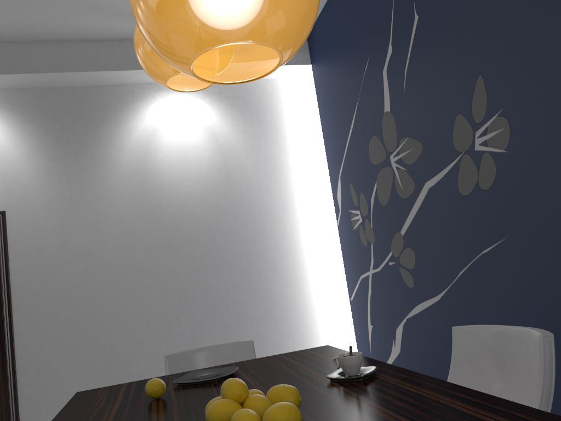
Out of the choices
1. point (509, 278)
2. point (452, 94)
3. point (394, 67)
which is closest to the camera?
point (509, 278)

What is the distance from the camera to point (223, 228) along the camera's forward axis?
4.74m

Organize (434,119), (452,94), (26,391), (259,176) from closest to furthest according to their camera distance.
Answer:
(452,94), (434,119), (26,391), (259,176)

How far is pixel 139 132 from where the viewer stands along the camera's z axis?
471 cm

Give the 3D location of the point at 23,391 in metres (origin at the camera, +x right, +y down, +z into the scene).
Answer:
(-2.17, 1.53, 4.11)

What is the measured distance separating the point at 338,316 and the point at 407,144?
2.20 metres

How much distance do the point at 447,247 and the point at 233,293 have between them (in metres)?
2.32

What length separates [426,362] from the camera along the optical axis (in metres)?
3.34

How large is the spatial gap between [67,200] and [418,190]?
3.13 metres

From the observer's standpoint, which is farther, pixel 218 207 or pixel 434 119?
pixel 218 207

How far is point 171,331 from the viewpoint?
4.47 m

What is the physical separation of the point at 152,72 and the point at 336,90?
2.90m

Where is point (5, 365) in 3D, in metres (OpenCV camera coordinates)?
(-2.34, 1.32, 4.13)

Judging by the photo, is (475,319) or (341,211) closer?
(475,319)

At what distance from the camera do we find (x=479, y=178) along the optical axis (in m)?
2.60

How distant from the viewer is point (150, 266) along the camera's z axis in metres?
4.52

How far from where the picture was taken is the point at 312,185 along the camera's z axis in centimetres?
503

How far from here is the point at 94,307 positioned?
4349 mm

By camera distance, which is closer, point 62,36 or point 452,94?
point 452,94

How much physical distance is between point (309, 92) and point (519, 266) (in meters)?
3.32

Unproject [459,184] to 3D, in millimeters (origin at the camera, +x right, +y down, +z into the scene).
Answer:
(1021, -149, 2773)

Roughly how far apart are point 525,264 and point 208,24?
210 centimetres

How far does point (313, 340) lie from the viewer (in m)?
4.76
